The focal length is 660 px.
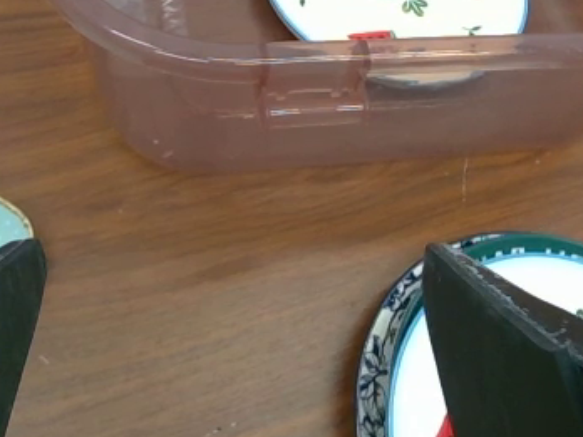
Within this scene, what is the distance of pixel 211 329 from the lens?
36.8cm

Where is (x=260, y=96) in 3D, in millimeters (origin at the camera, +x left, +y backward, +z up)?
(13, -264, 50)

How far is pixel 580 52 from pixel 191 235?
22.8 centimetres

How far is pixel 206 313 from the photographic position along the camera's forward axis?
1.217ft

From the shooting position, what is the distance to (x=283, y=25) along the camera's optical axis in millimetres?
458

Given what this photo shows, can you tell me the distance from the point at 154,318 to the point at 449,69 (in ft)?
0.673

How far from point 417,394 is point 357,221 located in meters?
0.116

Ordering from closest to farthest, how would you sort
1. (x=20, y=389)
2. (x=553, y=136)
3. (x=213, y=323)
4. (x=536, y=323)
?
(x=536, y=323) → (x=20, y=389) → (x=213, y=323) → (x=553, y=136)

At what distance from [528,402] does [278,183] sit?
0.321 metres

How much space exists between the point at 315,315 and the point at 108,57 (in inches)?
7.32

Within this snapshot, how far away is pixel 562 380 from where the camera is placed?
85 millimetres

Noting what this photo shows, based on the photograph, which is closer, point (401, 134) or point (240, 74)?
point (240, 74)

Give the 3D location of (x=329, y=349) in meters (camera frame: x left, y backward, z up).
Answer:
(-0.021, -0.377, -0.073)

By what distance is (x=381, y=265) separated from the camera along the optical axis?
0.402 metres

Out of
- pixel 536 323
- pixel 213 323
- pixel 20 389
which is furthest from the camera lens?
pixel 213 323

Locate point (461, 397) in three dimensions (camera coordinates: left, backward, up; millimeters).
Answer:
(-31, -125, -33)

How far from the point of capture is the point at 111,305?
36.2cm

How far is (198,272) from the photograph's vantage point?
379 millimetres

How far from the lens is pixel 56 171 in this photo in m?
0.385

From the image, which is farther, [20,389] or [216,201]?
[216,201]

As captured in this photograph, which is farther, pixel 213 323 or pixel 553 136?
pixel 553 136

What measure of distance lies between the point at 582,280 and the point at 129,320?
10.12 inches

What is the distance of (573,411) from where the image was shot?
0.269ft
